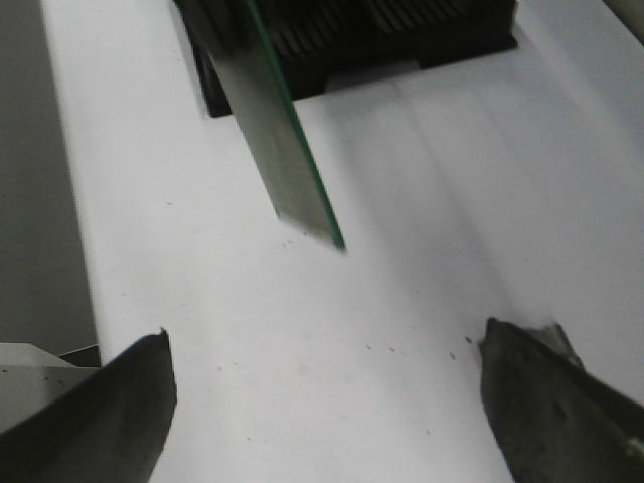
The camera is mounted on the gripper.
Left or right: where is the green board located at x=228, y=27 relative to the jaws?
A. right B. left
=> B
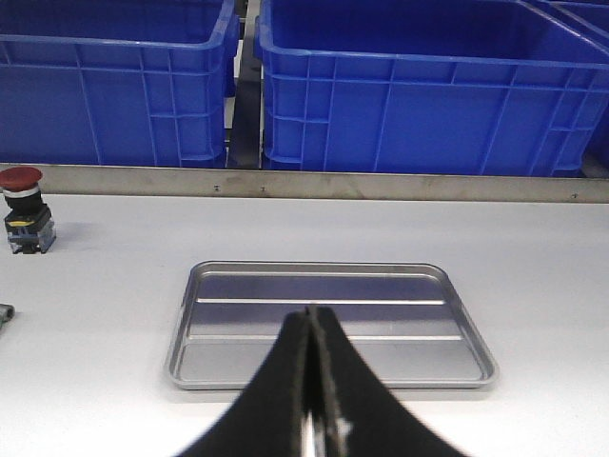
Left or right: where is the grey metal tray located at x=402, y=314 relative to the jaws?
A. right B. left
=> A
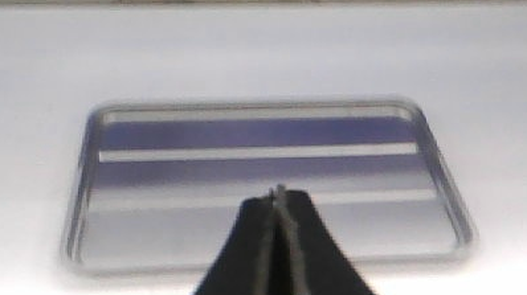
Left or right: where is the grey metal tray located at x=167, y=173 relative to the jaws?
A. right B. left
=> B
